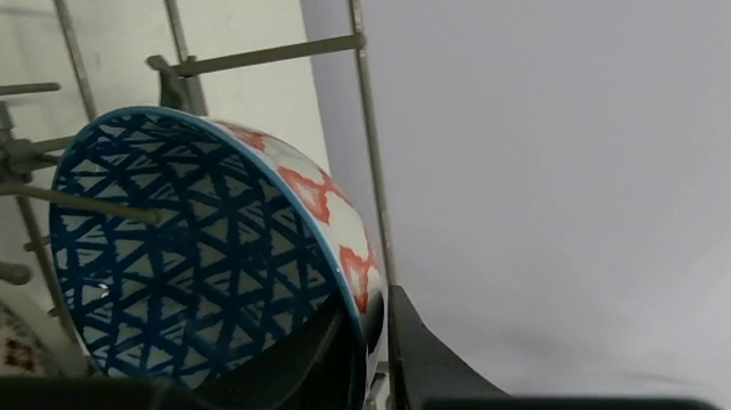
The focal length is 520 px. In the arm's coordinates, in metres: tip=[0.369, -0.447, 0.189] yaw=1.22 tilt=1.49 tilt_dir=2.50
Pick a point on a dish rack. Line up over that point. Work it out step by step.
Dish rack: pixel (3, 162)
Where the gripper would land: (84, 314)
Gap right in the image ≈ -0.016 m
Gap up in the image ≈ 0.057 m
Image right, in the arm's axes = (cos(yaw), sin(yaw)) = (cos(1.22), sin(1.22)) = (0.344, 0.939)
Image up, in the arm's axes = (-sin(yaw), cos(yaw)) = (-0.939, 0.344)
Move = gap right * image right + gap up * image up = -0.016 * (0.344, 0.939) + 0.057 * (-0.939, 0.344) = (-0.059, 0.005) m
New position = tip + move = (0.369, -0.447) + (-0.059, 0.005) = (0.310, -0.442) m
Length of the move = sqrt((-0.059)^2 + 0.005^2) = 0.059 m
Lined up to begin with (within 0.02 m)? 0.059 >= 0.02, so no
